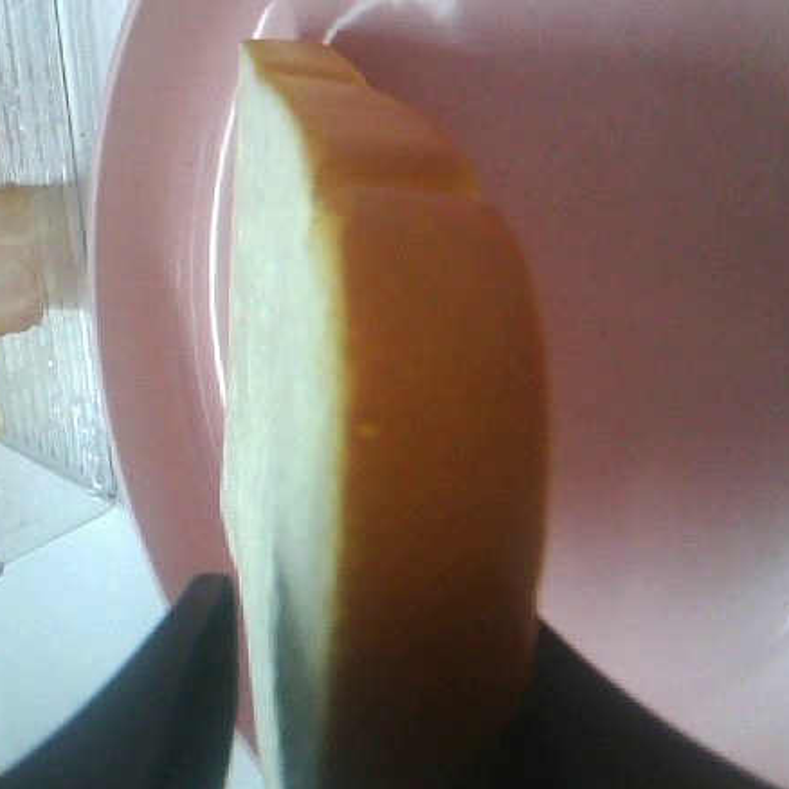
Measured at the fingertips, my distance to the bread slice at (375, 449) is 5.4 cm.
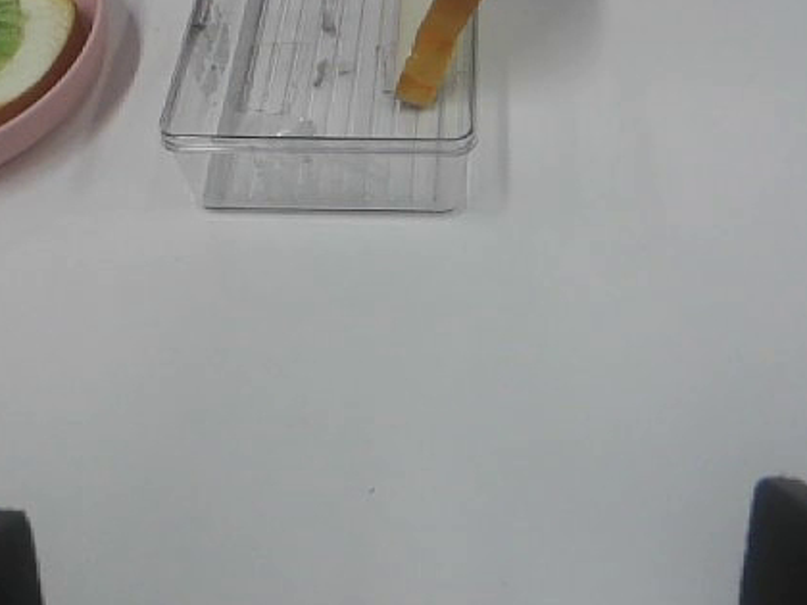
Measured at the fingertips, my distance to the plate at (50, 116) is 37.9 cm.
